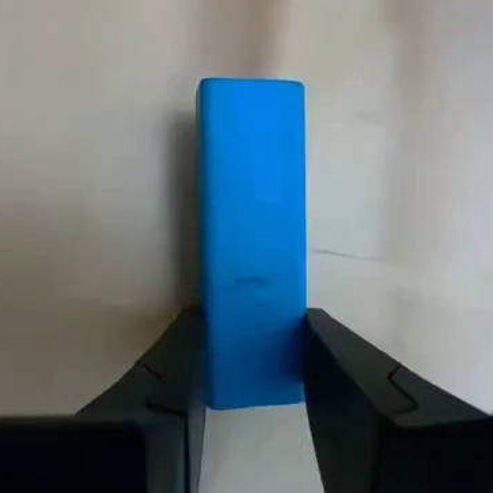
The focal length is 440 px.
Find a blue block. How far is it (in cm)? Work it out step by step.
Position in the image: (252, 108)
Opposite edges: (251, 79), (254, 405)
Span in pixels = √((254 - 251)² + (405 - 79)²) = 326 px
Actual span ≈ 7.3 cm
Depth = focal length × actual span / span in pixels = 440 × 7.3 / 326 = 9.9 cm
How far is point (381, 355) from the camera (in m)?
0.08
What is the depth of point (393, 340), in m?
0.14
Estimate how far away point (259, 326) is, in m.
0.10
